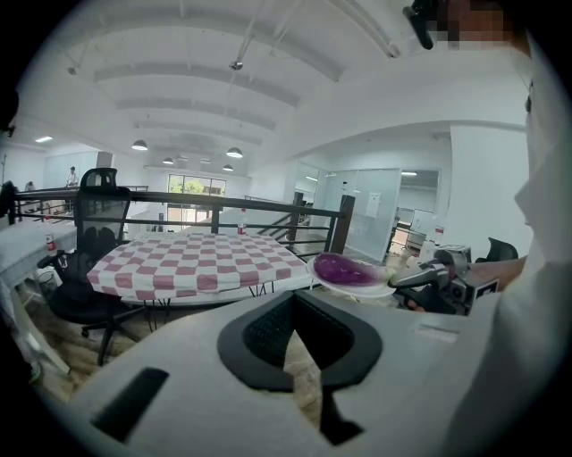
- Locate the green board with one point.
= Not in the image
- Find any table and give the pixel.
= (192, 262)
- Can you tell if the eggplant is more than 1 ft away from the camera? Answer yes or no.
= No
